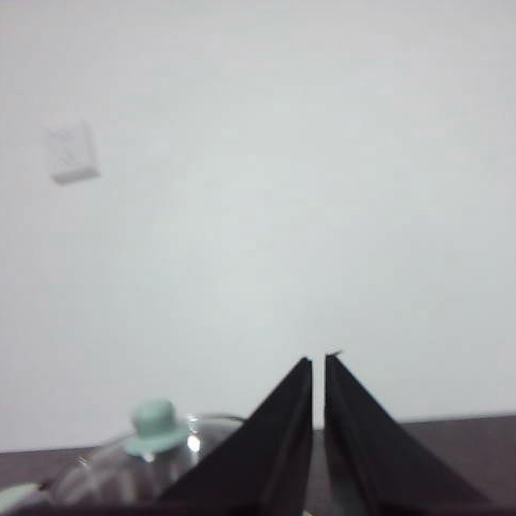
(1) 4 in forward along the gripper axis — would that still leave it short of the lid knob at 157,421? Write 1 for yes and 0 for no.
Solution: 1
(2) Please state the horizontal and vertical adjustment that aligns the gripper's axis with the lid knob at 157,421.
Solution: The gripper should go 119 mm left and 174 mm down.
